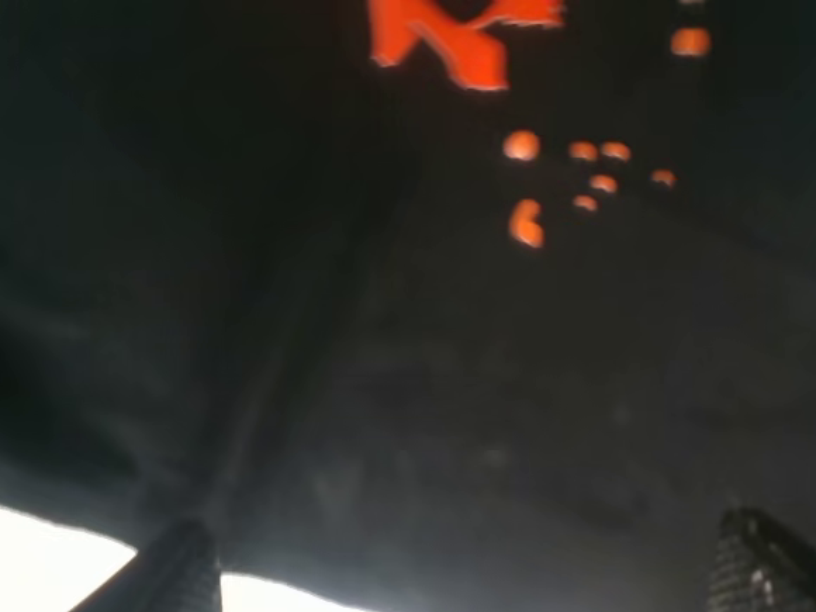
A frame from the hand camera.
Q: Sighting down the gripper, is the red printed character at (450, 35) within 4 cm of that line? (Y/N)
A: N.
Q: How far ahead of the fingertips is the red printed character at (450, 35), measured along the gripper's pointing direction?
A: About 2.9 in.
